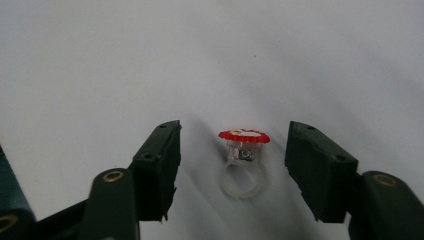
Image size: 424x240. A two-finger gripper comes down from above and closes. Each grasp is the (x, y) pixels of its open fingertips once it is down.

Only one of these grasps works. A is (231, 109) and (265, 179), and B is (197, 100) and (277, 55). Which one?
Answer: A

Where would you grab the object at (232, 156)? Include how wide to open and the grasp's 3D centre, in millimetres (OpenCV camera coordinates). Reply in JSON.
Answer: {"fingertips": [[189, 137], [301, 154]], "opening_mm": 56, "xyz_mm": [16, 13, 109]}

